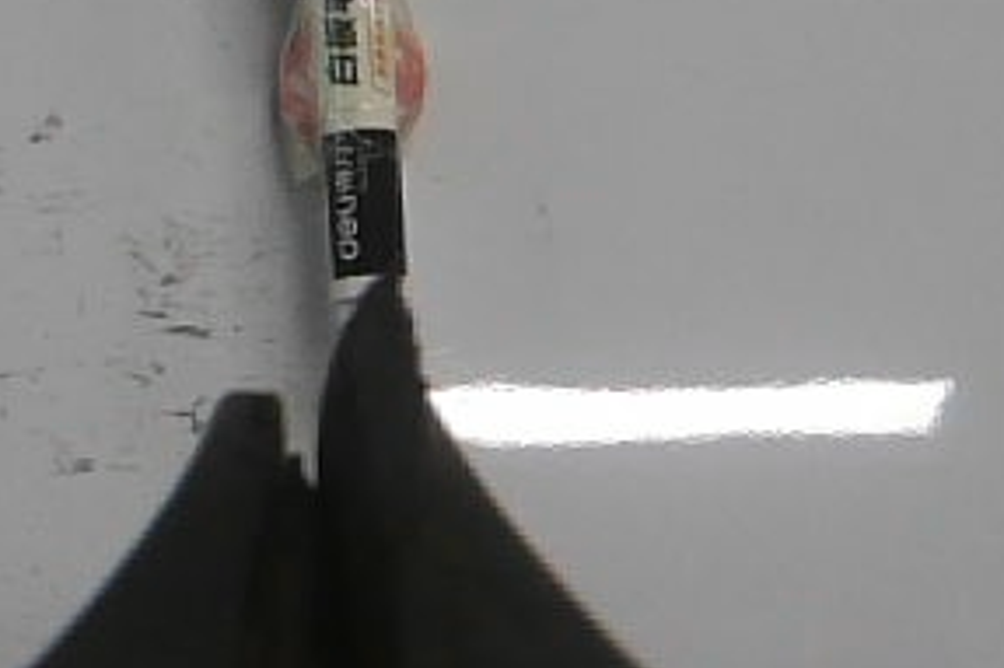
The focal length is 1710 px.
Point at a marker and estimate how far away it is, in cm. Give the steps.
Position in the image: (355, 68)
Edge pixels: (292, 22), (411, 22)
Span in the image = 411 - 292 = 119 px
Physical span ≈ 2.4 cm
Distance from the camera = focal length * physical span / span in the image = 1710 * 2.4 / 119 = 34.5 cm
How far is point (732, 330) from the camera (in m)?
0.344
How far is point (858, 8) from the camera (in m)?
0.361
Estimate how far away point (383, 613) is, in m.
0.097
